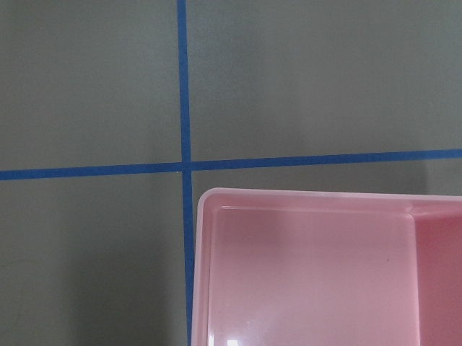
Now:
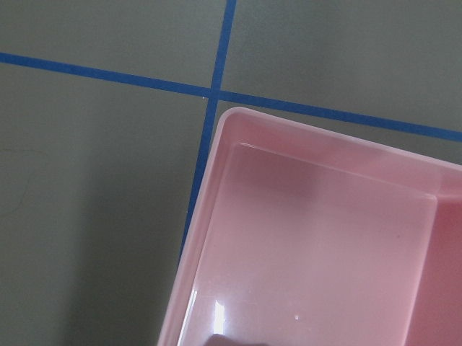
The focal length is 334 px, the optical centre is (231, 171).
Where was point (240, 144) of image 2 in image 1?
[222, 208]
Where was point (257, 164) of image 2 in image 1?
[242, 223]
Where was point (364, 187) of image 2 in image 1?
[345, 221]
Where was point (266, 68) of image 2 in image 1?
[229, 132]
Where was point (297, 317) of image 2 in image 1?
out of view
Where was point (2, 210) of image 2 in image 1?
[0, 329]
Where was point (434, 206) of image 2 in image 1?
[412, 224]
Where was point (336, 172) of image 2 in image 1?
[316, 213]
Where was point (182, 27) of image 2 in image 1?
[143, 112]
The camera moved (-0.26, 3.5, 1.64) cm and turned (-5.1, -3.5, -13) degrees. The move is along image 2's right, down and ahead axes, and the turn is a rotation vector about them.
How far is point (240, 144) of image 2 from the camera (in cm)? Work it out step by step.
Same point in image 1: (222, 208)
Lens distortion: small
Without the rotation = (222, 208) rotated by (5.1, 3.5, 13) degrees = (238, 178)
Disparity in y = 178 - 144 = 34 px
Pixels from centre = 178 - 171 = 7 px
Depth = (focal length * move down - pixels from centre * move ahead) / disparity = (334 * 3.5 - 7 * 1.64) / 34 = (1169 - 11.48) / 34 = 1157.52 / 34 = 34.0 cm
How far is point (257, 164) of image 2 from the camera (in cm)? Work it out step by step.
Same point in image 1: (242, 223)
Lens distortion: small
Without the rotation = (242, 223) rotated by (5.1, 3.5, 13) degrees = (254, 197)
Disparity in y = 197 - 164 = 33 px
Pixels from centre = 197 - 171 = 26 px
Depth = (focal length * move down - pixels from centre * move ahead) / disparity = (334 * 3.5 - 26 * 1.64) / 33 = (1169 - 42.64) / 33 = 1126.36 / 33 = 34.1 cm
